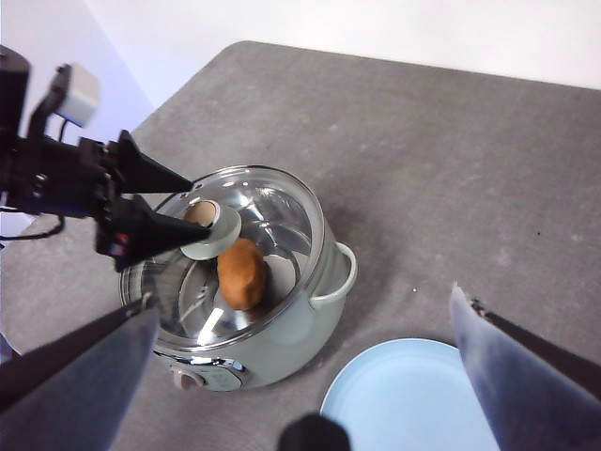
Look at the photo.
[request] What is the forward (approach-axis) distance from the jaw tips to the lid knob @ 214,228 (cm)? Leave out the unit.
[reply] 30.6
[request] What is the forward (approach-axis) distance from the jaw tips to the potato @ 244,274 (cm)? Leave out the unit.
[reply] 31.2
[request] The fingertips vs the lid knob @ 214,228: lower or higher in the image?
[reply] lower
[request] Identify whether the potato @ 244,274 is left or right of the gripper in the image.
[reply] left
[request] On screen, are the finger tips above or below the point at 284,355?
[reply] above
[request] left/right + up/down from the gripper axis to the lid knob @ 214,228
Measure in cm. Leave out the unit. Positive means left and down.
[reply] (9.9, 9.6)
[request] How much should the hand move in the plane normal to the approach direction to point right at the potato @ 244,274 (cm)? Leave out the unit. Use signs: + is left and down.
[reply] (7.1, 15.5)
